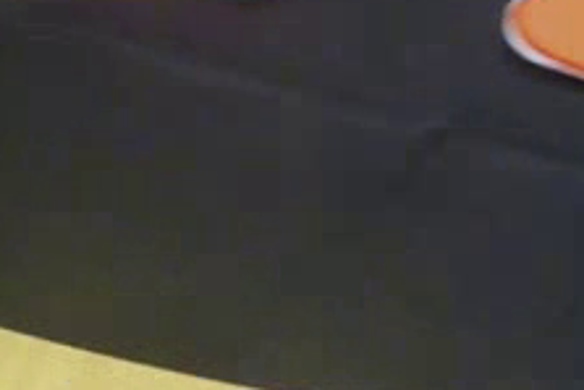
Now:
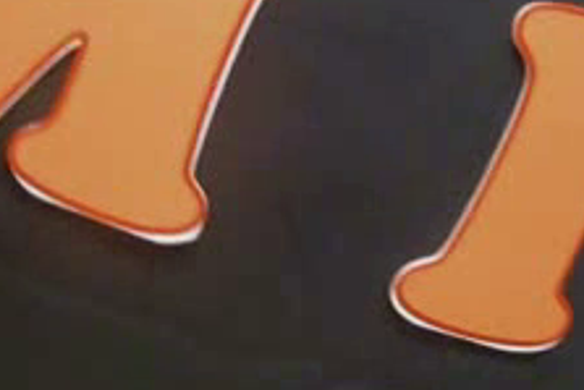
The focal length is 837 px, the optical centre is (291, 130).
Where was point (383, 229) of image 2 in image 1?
out of view
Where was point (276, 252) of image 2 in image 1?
out of view
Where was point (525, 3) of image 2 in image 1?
out of view
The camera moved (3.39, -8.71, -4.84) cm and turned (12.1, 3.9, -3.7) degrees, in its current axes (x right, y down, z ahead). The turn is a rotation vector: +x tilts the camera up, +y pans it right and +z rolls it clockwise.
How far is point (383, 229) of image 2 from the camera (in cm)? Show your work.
Match in image 1: out of view, so can't triangulate
Estimated depth ≈ 60.1 cm
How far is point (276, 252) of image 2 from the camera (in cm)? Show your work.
Match in image 1: out of view, so can't triangulate
Estimated depth ≈ 59.6 cm
